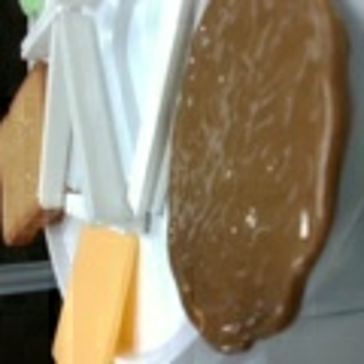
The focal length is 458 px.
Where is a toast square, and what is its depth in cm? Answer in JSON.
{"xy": [19, 162], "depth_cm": 25.9}
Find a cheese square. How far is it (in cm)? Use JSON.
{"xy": [95, 295], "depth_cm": 17.1}
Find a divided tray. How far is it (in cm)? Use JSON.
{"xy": [156, 113], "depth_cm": 11.7}
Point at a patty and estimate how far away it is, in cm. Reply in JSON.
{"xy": [259, 174], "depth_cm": 7.1}
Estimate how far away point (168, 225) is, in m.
0.116
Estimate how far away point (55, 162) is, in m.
0.205
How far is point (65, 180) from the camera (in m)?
0.212
